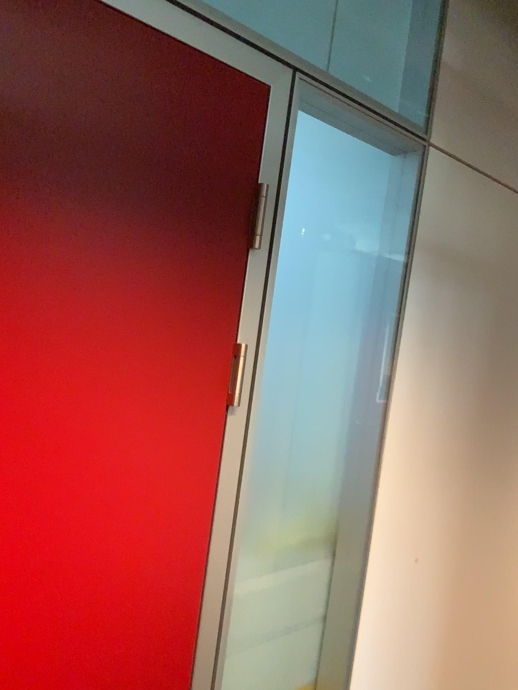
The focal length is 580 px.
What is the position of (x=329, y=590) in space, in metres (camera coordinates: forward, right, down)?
(1.54, 0.19, 0.68)

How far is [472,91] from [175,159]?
103cm

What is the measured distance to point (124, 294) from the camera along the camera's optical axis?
925mm

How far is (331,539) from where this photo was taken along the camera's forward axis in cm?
155

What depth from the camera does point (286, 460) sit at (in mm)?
1379

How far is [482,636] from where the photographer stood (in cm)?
201

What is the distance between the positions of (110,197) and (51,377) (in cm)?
29

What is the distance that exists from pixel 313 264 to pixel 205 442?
515 millimetres

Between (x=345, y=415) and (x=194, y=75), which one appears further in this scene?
(x=345, y=415)

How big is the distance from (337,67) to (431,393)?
102cm

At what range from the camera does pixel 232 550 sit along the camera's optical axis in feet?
3.80

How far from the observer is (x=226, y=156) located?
103cm

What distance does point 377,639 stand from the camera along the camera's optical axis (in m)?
1.55

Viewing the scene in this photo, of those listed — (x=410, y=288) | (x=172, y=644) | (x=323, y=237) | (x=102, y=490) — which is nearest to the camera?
(x=102, y=490)

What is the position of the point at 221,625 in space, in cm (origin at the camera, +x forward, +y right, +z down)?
(117, -7, 59)

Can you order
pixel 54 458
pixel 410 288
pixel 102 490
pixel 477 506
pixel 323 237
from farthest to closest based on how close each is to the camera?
pixel 477 506, pixel 410 288, pixel 323 237, pixel 102 490, pixel 54 458

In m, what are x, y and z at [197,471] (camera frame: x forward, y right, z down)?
(1.08, -0.11, 0.25)

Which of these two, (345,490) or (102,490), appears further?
(345,490)

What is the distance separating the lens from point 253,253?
109 centimetres

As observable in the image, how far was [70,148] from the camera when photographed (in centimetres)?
84

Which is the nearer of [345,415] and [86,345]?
[86,345]

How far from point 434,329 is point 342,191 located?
1.47ft

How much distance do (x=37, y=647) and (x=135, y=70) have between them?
2.99 feet
